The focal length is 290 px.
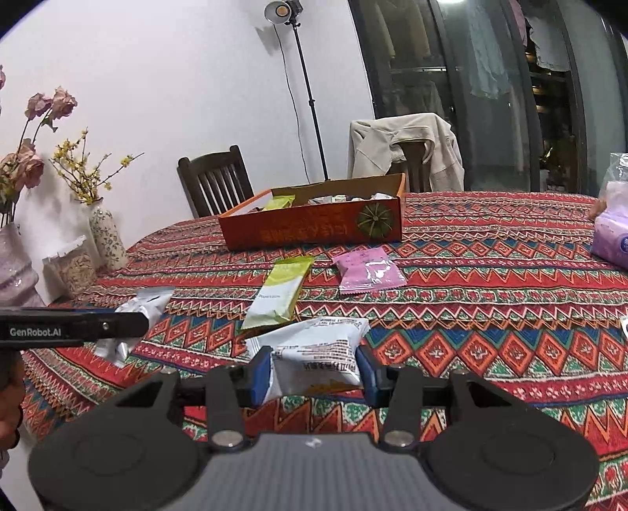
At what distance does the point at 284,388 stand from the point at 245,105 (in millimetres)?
1509

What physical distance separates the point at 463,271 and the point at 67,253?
747 mm

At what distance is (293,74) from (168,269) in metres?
1.623

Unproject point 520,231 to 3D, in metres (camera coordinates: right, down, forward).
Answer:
(0.314, -0.080, 0.360)

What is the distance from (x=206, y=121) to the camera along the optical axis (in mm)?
1035

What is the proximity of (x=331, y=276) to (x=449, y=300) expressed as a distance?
14.7 centimetres

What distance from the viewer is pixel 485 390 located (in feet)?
0.245

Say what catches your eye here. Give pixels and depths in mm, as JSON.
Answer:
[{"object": "orange cardboard box", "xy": [314, 232], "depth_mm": 449}, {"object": "white snack packet", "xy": [318, 346], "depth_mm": 133}, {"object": "pink packet", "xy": [368, 271], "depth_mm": 317}, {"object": "green packet", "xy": [280, 291], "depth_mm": 306}, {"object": "jar", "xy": [74, 267], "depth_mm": 504}]

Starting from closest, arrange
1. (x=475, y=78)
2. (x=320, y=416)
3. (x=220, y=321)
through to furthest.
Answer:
(x=320, y=416) → (x=220, y=321) → (x=475, y=78)

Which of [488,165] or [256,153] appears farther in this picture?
[488,165]

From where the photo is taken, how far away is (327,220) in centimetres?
43.1

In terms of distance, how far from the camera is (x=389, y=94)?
1.693m

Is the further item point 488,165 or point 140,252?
point 488,165

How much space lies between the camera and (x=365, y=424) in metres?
0.170

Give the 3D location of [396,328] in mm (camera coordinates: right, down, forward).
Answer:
(72, 39, 249)

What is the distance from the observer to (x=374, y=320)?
0.263m

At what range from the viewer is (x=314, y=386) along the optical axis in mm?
128

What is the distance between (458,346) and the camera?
0.211 metres
